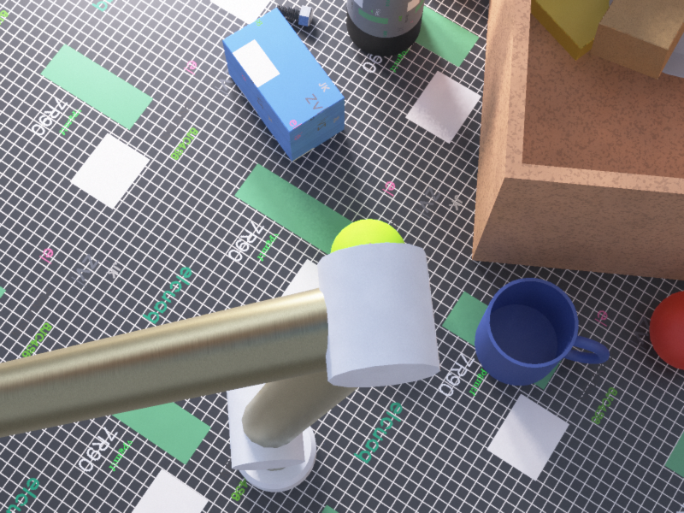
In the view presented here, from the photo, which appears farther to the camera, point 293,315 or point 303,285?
point 303,285

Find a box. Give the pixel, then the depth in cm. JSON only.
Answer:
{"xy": [285, 84], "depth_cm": 104.5}

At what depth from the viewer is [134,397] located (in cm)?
60.3

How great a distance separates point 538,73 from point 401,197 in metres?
0.191

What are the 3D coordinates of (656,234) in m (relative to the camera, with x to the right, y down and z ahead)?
(0.266, -0.018, 0.953)

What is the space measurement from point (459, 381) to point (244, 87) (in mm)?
351

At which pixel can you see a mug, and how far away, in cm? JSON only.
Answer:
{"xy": [531, 333], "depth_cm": 104.9}

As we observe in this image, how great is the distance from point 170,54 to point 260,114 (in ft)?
0.384

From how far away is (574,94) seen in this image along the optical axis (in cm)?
112.1

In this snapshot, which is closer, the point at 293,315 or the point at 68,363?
the point at 293,315

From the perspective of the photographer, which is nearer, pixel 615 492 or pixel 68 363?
pixel 68 363

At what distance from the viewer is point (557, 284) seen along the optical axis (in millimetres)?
1067

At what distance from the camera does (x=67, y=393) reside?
0.614 meters

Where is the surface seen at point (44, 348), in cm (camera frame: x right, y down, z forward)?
(-27.6, 8.5, 104.7)

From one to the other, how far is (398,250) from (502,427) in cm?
51.6

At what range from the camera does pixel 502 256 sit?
105.2 centimetres

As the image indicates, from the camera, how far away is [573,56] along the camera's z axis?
1128 millimetres

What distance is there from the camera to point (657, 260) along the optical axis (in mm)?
1019

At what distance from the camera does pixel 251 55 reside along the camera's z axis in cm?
105.4
